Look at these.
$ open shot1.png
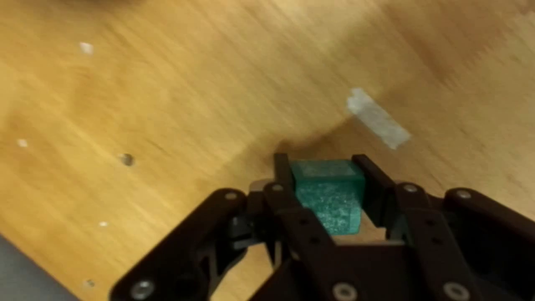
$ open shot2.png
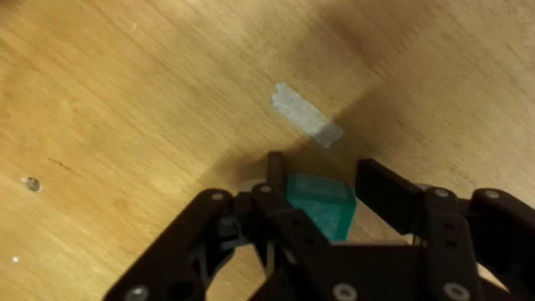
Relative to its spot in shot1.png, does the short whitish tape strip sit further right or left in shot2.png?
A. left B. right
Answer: A.
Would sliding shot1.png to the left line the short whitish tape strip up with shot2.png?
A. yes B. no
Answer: A.
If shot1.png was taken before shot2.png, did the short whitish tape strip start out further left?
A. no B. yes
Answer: A.
